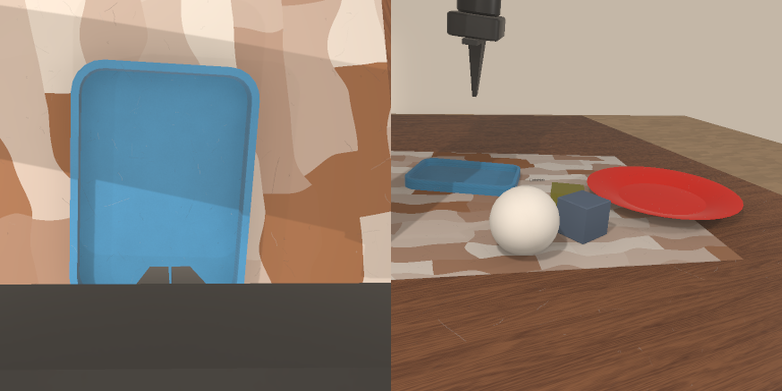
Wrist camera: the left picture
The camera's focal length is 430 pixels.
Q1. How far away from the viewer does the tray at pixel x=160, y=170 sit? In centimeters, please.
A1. Approx. 25.2cm.

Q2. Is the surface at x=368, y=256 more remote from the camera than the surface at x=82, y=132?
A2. Yes.

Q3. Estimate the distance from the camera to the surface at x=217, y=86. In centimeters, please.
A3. Approx. 24.8cm.

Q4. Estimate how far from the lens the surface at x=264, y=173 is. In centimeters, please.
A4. Approx. 26.4cm.

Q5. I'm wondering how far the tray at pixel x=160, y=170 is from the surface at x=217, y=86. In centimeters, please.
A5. Approx. 5.9cm.

